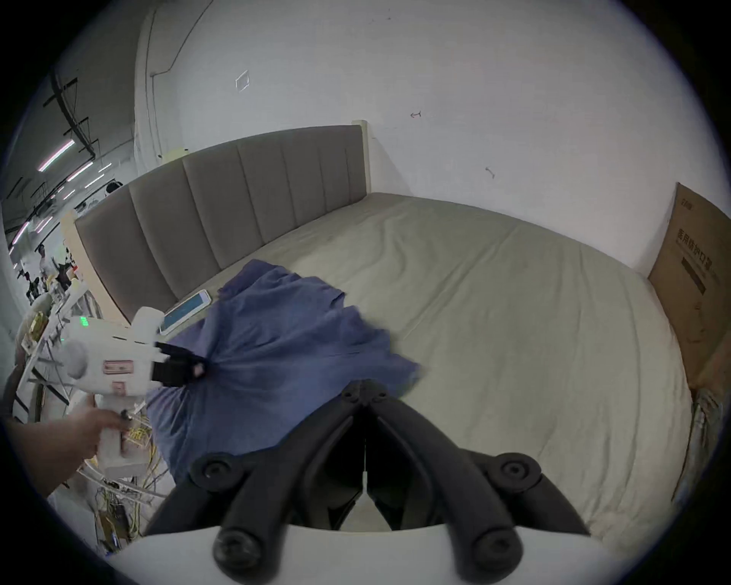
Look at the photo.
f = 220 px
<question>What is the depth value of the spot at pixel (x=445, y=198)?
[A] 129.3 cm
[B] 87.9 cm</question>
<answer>B</answer>
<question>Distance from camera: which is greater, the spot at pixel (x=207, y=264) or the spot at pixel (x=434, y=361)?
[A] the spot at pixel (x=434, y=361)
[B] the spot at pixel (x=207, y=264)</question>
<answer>B</answer>
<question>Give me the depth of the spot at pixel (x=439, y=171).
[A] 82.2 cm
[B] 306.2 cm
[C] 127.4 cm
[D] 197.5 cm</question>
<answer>A</answer>
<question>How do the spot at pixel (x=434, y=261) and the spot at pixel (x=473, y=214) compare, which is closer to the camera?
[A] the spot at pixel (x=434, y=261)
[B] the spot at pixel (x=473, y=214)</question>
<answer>A</answer>
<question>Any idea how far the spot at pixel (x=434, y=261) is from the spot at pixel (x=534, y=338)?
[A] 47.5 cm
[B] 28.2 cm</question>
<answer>B</answer>
